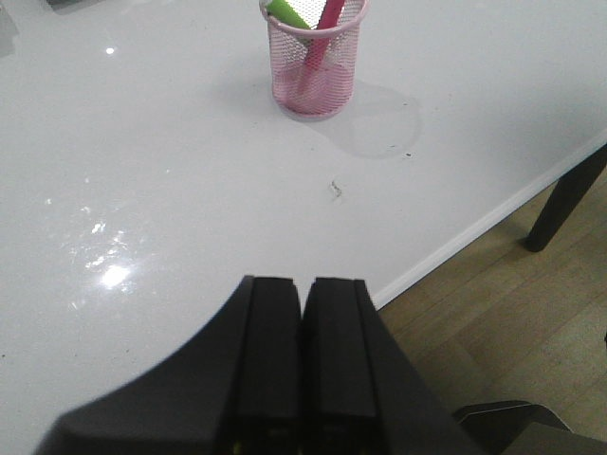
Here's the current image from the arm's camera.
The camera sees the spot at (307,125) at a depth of 44 cm.
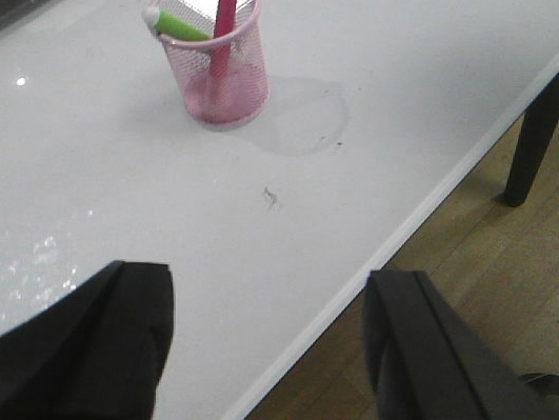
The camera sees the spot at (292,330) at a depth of 36 cm.
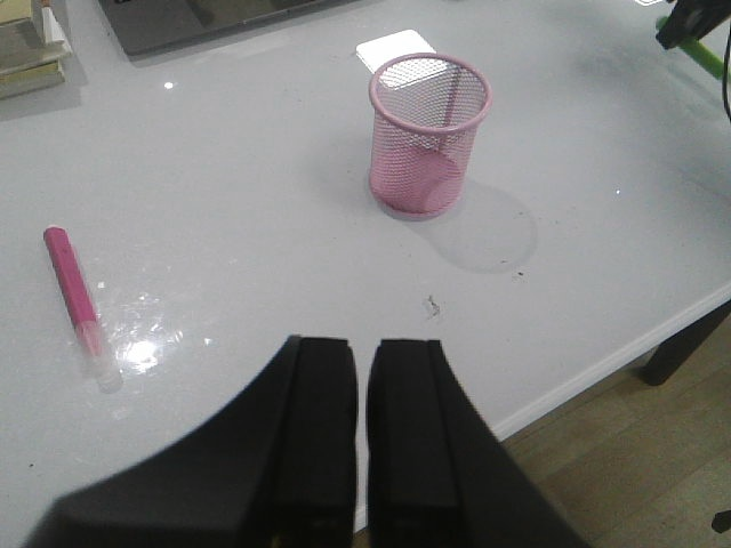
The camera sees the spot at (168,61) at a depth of 57 cm.
